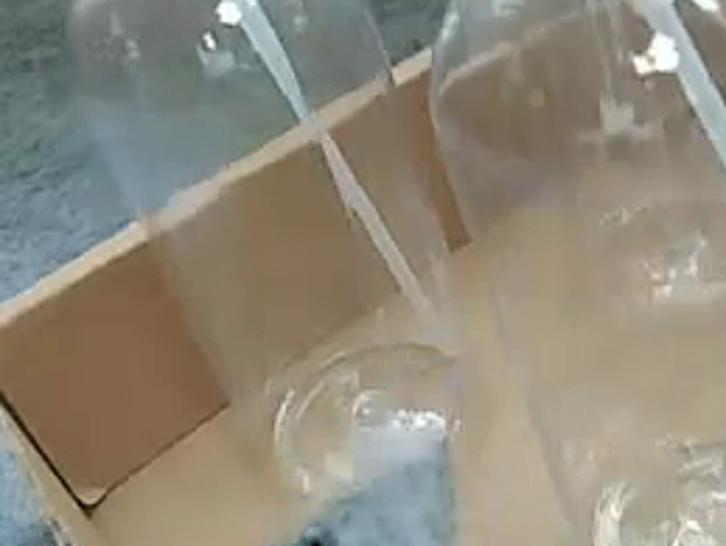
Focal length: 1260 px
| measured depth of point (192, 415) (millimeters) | 233 |
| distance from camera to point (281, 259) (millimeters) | 187 |
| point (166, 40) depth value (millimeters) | 167 |
